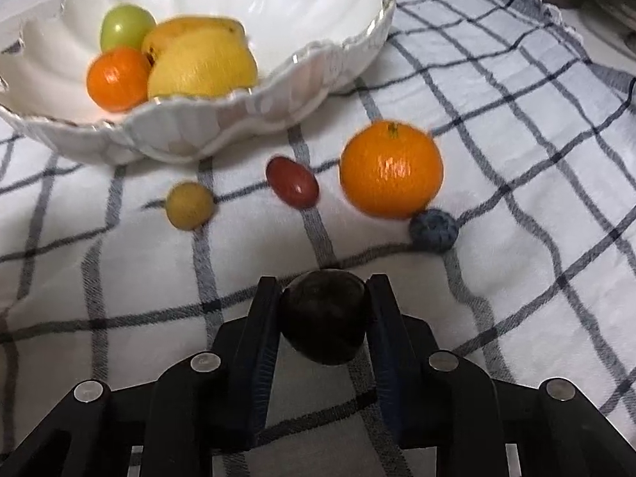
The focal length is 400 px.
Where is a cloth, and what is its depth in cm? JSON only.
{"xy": [620, 258], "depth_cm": 16.0}
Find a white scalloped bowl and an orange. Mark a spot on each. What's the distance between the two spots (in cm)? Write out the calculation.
White scalloped bowl: at (314, 13), depth ≈ 30.5 cm
Orange: at (392, 169), depth ≈ 16.5 cm
Gap across the image ≈ 13.9 cm
Depth gap = 30.5 - 16.5 = 14.0 cm
Distance = √(gap across the image² + depth gap²) = √(13.9² + 14.0²) = 19.7 cm
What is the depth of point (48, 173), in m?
0.21
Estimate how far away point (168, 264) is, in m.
0.17
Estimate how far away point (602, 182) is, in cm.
19.6
